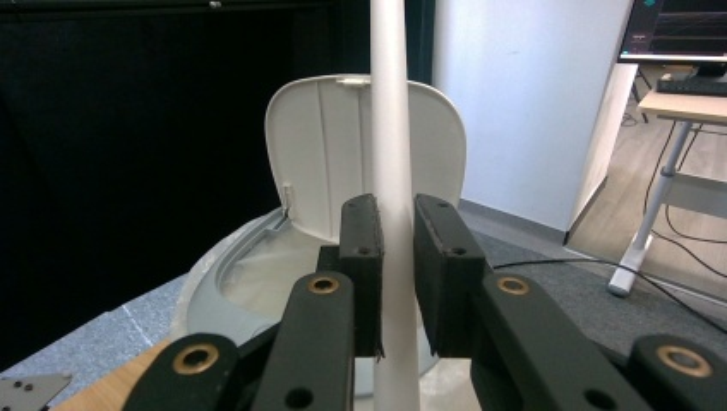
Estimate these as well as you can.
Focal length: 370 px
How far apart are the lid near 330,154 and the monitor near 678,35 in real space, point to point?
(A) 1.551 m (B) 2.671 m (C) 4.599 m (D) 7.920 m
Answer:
A
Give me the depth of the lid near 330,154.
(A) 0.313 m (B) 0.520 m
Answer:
A
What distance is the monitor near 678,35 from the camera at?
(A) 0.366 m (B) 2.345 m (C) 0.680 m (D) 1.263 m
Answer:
D
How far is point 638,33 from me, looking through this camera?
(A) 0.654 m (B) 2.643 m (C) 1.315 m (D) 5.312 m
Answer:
C
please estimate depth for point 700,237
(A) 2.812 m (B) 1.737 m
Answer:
B
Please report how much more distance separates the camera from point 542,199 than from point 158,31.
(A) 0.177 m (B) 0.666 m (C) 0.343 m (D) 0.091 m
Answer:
B
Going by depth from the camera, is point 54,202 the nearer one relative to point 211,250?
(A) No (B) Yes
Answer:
A
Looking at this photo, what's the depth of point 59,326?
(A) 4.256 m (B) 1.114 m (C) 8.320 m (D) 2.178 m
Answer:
B
